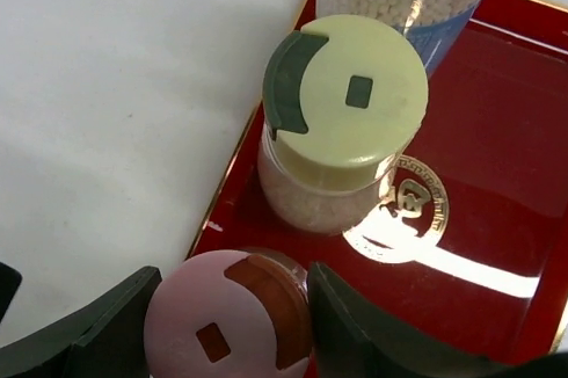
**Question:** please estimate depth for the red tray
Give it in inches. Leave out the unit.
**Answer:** 9.0

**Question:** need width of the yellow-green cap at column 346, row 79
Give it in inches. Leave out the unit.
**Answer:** 1.8

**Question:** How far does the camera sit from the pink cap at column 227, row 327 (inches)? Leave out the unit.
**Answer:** 4.7

